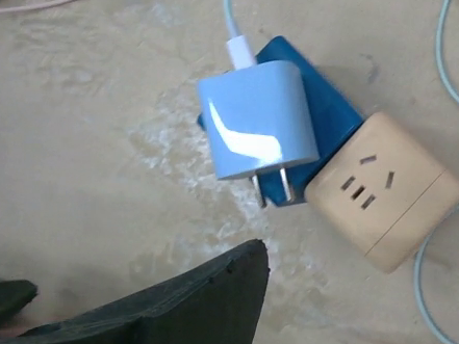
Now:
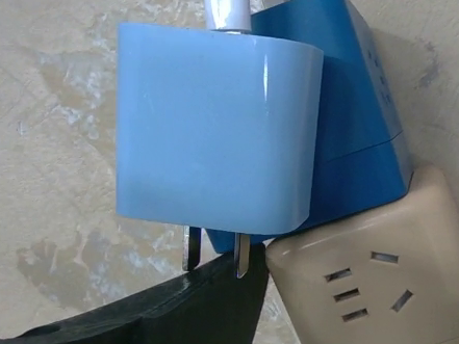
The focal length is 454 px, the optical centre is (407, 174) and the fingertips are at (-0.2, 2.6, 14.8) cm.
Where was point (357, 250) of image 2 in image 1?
[352, 163]
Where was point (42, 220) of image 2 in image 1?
[141, 239]
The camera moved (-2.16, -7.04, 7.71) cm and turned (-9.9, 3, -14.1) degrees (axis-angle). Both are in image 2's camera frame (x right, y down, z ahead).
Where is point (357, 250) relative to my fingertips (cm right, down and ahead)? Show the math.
In image 1: (352, 163)
Lens distortion: small
Without the rotation = (352, 163) rotated by (9.9, -3, 14.1) degrees = (341, 67)
Parallax in y = 67 - 250 = -183 px
Pixels from centre = 67 - 174 = -107 px
Depth = (focal length * move down - pixels from centre * move ahead) / parallax = (454 * (-7.04) - (-107) * 7.71) / (-183) = (-3196.16 - (-824.97)) / (-183) = -2371.19 / (-183) = 13.0 cm
Right of the camera = (x - centre x) * depth / focal length = (357 - 407) * 13.0 / 454 = -1.4 cm
Down from the camera = (y - centre y) * depth / focal length = (250 - 174) * 13.0 / 454 = 2.2 cm
Offset = (right, down, depth) - fingertips = (-1.4, 2.2, 13.0) - (-0.2, 2.6, 14.8) = (-1.2, -0.4, -1.8) cm
Between the fingers? maybe
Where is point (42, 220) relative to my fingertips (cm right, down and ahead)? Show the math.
In image 1: (141, 239)
Lens distortion: small
Without the rotation = (141, 239) rotated by (9.9, -3, 14.1) degrees = (109, 90)
Parallax in y = 90 - 220 = -130 px
Pixels from centre = 90 - 174 = -84 px
Depth = (focal length * move down - pixels from centre * move ahead) / parallax = (454 * (-7.04) - (-84) * 7.71) / (-130) = (-3196.16 - (-647.64)) / (-130) = -2548.52 / (-130) = 19.6 cm
Right of the camera: about -16.0 cm
Down from the camera: about 2.0 cm
Offset = (right, down, depth) - fingertips = (-16.0, 2.0, 19.6) - (-0.2, 2.6, 14.8) = (-15.8, -0.6, 4.8) cm
Between the fingers? no
